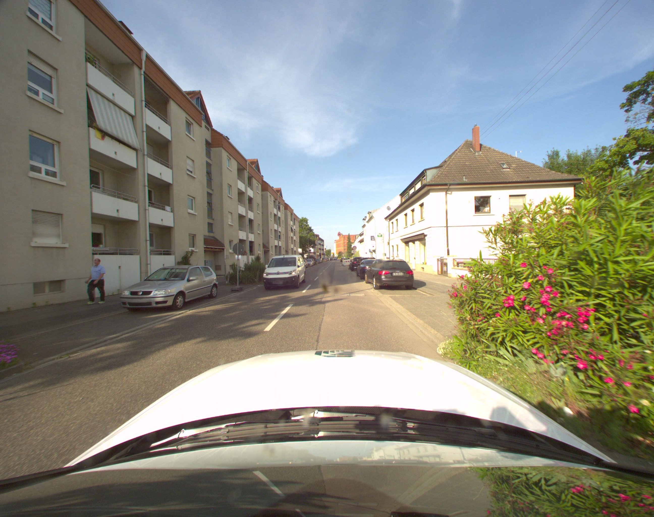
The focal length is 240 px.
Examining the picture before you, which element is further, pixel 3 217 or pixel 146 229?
pixel 146 229

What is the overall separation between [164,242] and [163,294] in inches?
440

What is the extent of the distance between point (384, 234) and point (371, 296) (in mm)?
37192

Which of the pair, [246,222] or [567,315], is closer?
[567,315]

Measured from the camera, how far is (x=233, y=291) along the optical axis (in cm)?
1199

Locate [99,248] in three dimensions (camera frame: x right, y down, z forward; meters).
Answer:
(-11.56, -0.42, 12.20)

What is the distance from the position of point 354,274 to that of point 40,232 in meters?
18.6

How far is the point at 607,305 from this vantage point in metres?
2.42

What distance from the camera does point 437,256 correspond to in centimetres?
1874

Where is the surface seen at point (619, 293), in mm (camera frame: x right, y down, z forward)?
(2799, 351, 2381)

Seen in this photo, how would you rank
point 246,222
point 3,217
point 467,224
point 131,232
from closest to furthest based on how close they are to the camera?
point 3,217 → point 131,232 → point 467,224 → point 246,222

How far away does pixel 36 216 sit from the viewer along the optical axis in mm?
8760

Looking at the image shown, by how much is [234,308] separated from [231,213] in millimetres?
19603

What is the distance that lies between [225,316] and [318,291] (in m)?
5.10

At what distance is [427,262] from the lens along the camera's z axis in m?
20.5

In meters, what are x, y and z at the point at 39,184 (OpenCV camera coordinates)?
(-10.44, -2.54, 8.75)

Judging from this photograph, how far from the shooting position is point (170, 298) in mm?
7560

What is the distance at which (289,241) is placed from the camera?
181 ft

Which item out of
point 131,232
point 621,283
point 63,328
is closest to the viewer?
point 621,283

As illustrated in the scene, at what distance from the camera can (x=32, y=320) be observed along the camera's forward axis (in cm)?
681

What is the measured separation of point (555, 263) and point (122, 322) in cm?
893

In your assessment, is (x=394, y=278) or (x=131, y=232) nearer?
(x=394, y=278)

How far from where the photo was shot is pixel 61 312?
7.95 m
